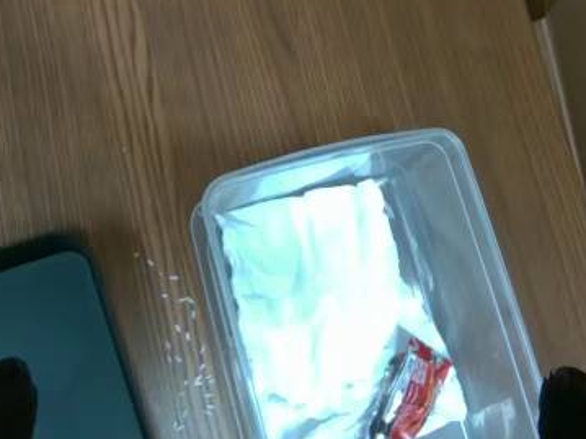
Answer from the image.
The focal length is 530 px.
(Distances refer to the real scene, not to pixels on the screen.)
The distance of the spot at <191, 180> from the spot at <523, 436> is about 12 in.
Along the viewing axis, the spot at <310, 15> lies beyond the spot at <523, 436> by 4 in.
In camera coordinates, the spot at <48, 175> has a depth of 16 in.
From the lens, the spot at <425, 426> is about 15 in away.
The camera is separated from the spot at <242, 284> by 15 in.
The spot at <191, 180> has a depth from the camera of 17 in.
The actual distance between the spot at <242, 284> and the spot at <48, 175> is close to 7 in.
